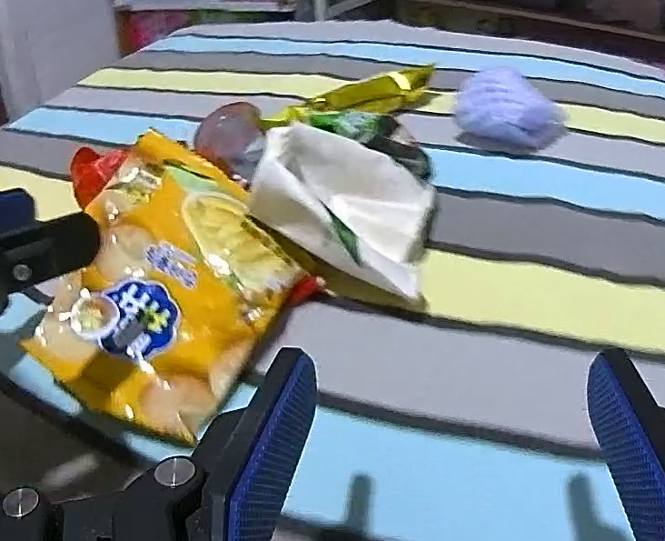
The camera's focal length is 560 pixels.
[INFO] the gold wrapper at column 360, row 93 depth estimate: 37.7cm.
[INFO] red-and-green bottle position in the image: Not found.
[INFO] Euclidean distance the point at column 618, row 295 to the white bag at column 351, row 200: 12.9cm.
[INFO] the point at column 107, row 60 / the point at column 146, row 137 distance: 149.6cm.
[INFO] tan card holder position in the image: No tan card holder in view.
